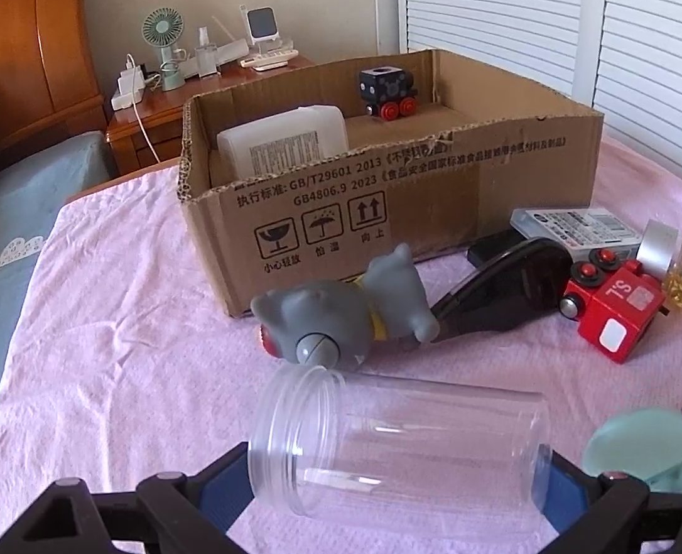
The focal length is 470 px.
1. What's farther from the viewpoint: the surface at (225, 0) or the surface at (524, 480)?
surface at (225, 0)
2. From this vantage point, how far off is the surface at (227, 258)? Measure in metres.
0.227
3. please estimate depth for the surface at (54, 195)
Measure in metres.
0.686
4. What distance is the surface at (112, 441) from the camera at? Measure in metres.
0.198
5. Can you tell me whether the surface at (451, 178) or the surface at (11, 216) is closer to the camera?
surface at (451, 178)
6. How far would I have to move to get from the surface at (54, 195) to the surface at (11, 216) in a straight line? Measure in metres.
0.088
